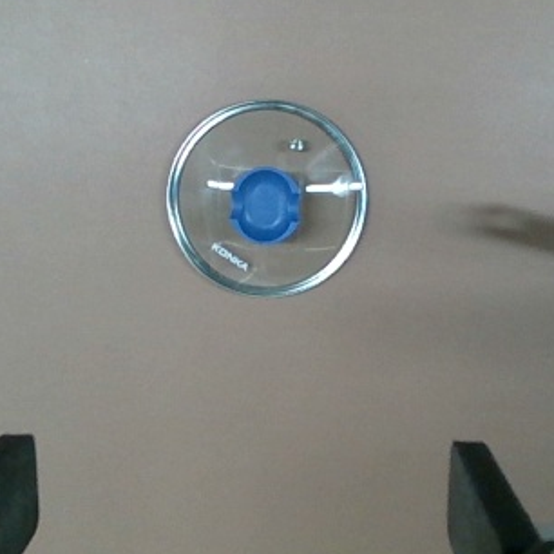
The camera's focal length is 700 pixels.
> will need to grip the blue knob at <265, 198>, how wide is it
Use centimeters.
5.3
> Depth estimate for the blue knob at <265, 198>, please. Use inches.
22.0
